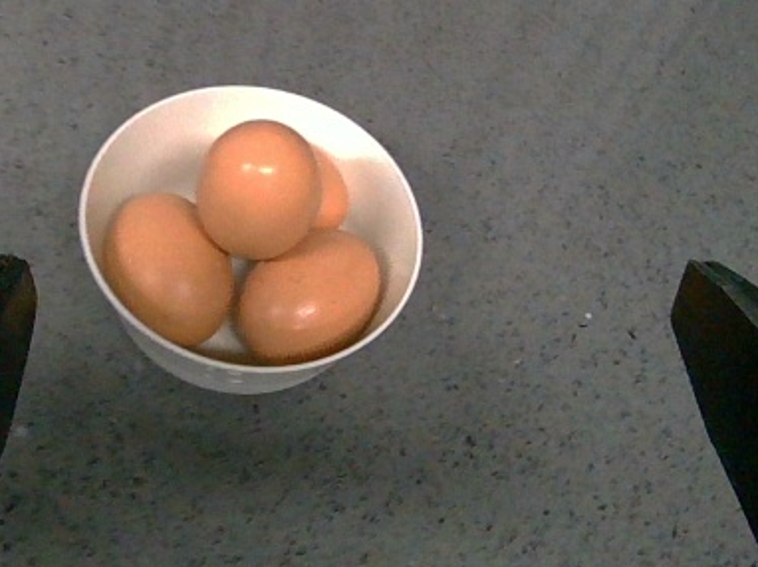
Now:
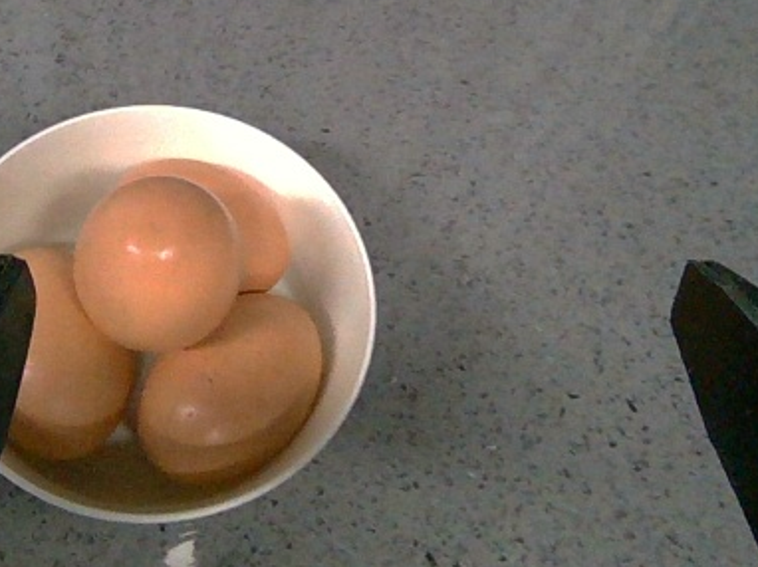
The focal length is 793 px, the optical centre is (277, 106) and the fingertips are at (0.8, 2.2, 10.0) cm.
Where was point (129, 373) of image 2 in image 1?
[232, 281]
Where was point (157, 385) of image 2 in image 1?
[255, 287]
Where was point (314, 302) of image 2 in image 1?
[371, 238]
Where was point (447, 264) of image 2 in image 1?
[474, 224]
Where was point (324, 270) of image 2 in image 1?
[379, 213]
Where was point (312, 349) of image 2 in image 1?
[372, 266]
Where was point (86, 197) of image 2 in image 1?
[185, 159]
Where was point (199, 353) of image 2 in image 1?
[286, 263]
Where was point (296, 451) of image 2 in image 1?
[364, 334]
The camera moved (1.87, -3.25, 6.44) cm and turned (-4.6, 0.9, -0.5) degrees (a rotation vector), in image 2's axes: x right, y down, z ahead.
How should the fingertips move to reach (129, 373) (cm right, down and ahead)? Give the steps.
Match in image 1: (232, 281)
Lens distortion: small
Without the rotation = (232, 281) rotated by (4.6, -0.9, 0.5) degrees = (219, 215)
Disparity in y = 215 - 373 = -158 px
Pixels from centre = 215 - 106 = 109 px
Depth = (focal length * move down - pixels from centre * move ahead) / disparity = (793 * (-3.25) - 109 * 6.44) / (-158) = (-2577.25 - 701.96) / (-158) = -3279.21 / (-158) = 20.8 cm
Right of the camera = (x - centre x) * depth / focal length = (129 - 277) * 20.8 / 793 = -3.9 cm
Down from the camera = (y - centre y) * depth / focal length = (373 - 106) * 20.8 / 793 = 7.0 cm
From the fingertips = (right, down, depth) - fingertips = (-3.9, 7.0, 20.8) - (0.8, 2.2, 10.0) = (-4.7, 4.8, 10.8) cm
Between the fingers? no
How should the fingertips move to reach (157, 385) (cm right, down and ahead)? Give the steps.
Match in image 1: (255, 287)
Lens distortion: small
Without the rotation = (255, 287) rotated by (4.6, -0.9, 0.5) degrees = (242, 221)
Disparity in y = 221 - 385 = -164 px
Pixels from centre = 221 - 106 = 115 px
Depth = (focal length * move down - pixels from centre * move ahead) / disparity = (793 * (-3.25) - 115 * 6.44) / (-164) = (-2577.25 - 740.6) / (-164) = -3317.85 / (-164) = 20.2 cm
Right of the camera = (x - centre x) * depth / focal length = (157 - 277) * 20.2 / 793 = -3.1 cm
Down from the camera = (y - centre y) * depth / focal length = (385 - 106) * 20.2 / 793 = 7.1 cm
From the fingertips = (right, down, depth) - fingertips = (-3.1, 7.1, 20.2) - (0.8, 2.2, 10.0) = (-3.9, 4.9, 10.2) cm
Between the fingers? no
